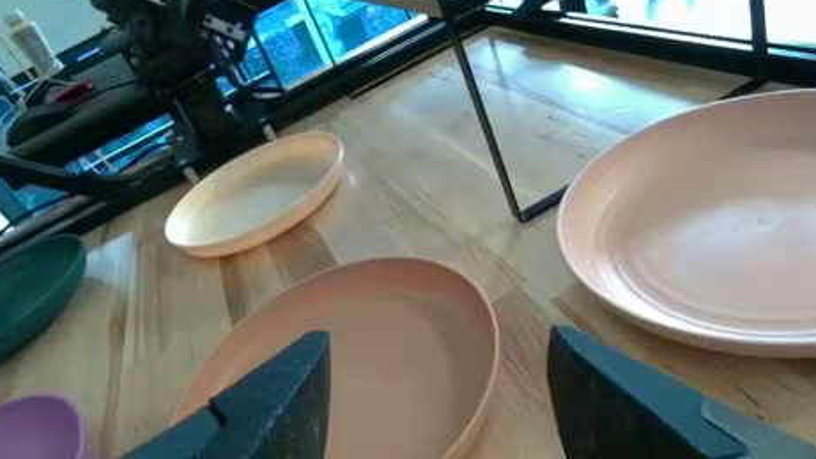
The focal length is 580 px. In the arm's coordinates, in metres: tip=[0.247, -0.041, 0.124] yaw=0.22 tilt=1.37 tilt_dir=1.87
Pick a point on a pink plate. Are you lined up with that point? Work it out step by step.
Pink plate: pixel (774, 218)
Spot straight below the gripper: below the image
Gap right in the image ≈ 0.150 m
Gap up in the image ≈ 0.175 m
Image right, in the arm's axes = (cos(yaw), sin(yaw)) = (cos(0.22), sin(0.22)) = (0.976, 0.218)
Image up, in the arm's axes = (-sin(yaw), cos(yaw)) = (-0.218, 0.976)
Move = gap right × image right + gap up × image up = 0.150 × (0.976, 0.218) + 0.175 × (-0.218, 0.976) = (0.108, 0.203) m
Target = tip + move = (0.247, -0.041) + (0.108, 0.203) = (0.355, 0.162) m
Length of the move = √(0.108² + 0.203²) = 0.230 m
Lined up (within 0.02 m)? 0.230 ≥ 0.02, so no
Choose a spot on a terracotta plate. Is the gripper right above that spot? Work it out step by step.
Terracotta plate: pixel (358, 378)
Spot straight below the gripper: below the image
Gap right in the image ≈ -0.083 m
Gap up in the image ≈ 0.149 m
Image right, in the arm's axes = (cos(yaw), sin(yaw)) = (cos(0.22), sin(0.22)) = (0.976, 0.218)
Image up, in the arm's axes = (-sin(yaw), cos(yaw)) = (-0.218, 0.976)
Move = gap right × image right + gap up × image up = -0.083 × (0.976, 0.218) + 0.149 × (-0.218, 0.976) = (-0.113, 0.127) m
Target = tip + move = (0.247, -0.041) + (-0.113, 0.127) = (0.134, 0.086) m
Length of the move = √((-0.113)² + 0.127²) = 0.170 m
Lined up (within 0.02 m)? 0.170 ≥ 0.02, so no
